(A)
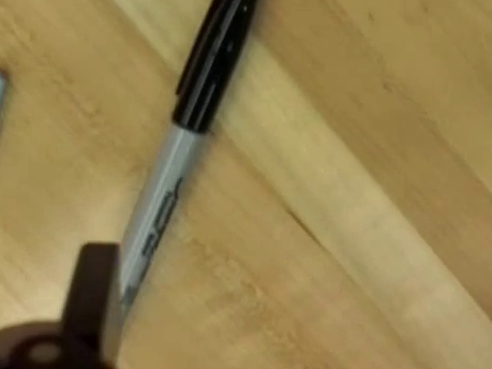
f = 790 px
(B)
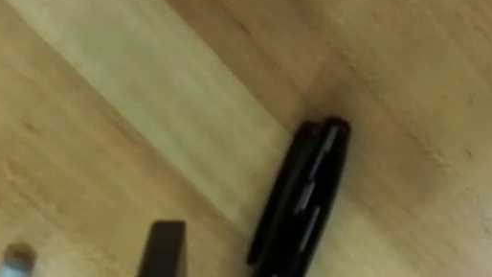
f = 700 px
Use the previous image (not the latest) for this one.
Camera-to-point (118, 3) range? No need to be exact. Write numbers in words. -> Twenty-four centimetres.
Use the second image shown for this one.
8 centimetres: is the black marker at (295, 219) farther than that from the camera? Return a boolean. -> True
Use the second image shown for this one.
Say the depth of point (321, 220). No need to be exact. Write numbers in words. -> Seventeen centimetres.
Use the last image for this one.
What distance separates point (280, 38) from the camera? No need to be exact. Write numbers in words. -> Seventeen centimetres.
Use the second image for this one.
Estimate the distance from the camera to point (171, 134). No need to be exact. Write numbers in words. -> Seventeen centimetres.
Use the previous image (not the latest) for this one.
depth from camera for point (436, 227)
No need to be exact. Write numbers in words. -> Twenty-seven centimetres.
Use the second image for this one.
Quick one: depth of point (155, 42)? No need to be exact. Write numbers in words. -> Seventeen centimetres.
